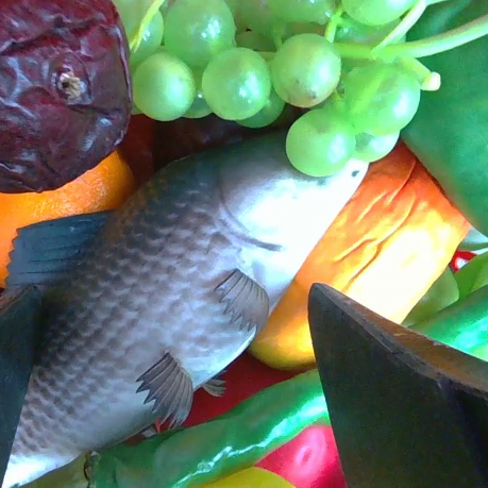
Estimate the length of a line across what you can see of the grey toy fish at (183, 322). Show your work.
Actual size ≈ 7.5 cm
Opposite edges: (130, 198), (213, 390)
Size in the image = √((213 - 130)² + (390 - 198)²) = 209 px
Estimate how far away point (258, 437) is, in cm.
13.9
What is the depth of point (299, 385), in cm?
14.6
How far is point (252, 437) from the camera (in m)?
0.139
